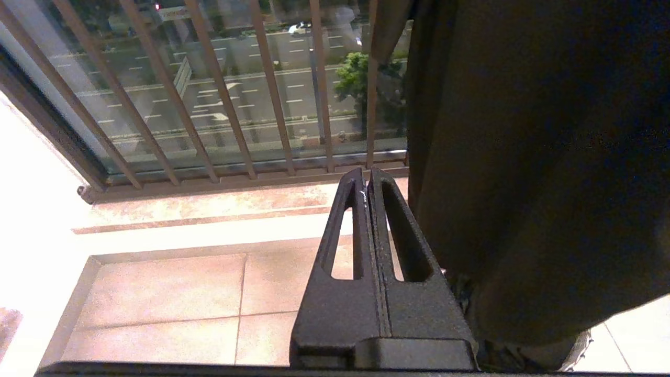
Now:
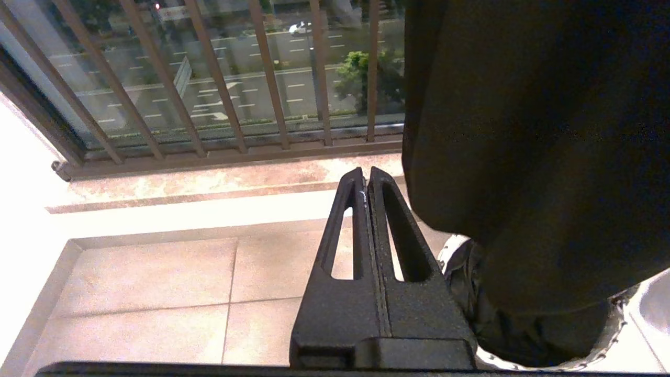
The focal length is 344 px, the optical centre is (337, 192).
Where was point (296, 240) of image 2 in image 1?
[301, 256]
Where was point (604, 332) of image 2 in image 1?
[574, 348]
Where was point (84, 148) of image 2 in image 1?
[105, 173]
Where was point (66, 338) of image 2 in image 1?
[90, 348]
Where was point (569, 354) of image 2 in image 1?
[543, 367]
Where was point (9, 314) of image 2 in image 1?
[39, 327]
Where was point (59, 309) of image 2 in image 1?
[82, 321]
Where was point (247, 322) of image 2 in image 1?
[256, 333]
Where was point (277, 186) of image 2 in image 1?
[284, 209]
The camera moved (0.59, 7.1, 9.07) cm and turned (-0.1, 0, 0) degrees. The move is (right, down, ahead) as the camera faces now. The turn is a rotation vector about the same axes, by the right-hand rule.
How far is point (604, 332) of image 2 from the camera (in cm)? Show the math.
In image 1: (574, 348)
Lens distortion: small
Without the rotation = (574, 348) rotated by (0.1, 0, 0) degrees = (574, 347)
Disparity in x = 574 - 604 = -30 px
Pixels from centre = 574 - 337 = 237 px
Depth = (focal length · move right - pixels from centre · move ahead) / disparity = (344 · 0.59 - 237 · 9.07) / (-30) = (202.96 - 2149.59) / (-30) = -1946.63 / (-30) = 64.9 cm
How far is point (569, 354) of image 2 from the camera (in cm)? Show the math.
In image 1: (543, 367)
Lens distortion: small
Without the rotation = (543, 367) rotated by (0.1, 0, 0) degrees = (543, 366)
Disparity in x = 543 - 569 = -26 px
Pixels from centre = 543 - 337 = 206 px
Depth = (focal length · move right - pixels from centre · move ahead) / disparity = (344 · 0.59 - 206 · 9.07) / (-26) = (202.96 - 1868.42) / (-26) = -1665.46 / (-26) = 64.1 cm
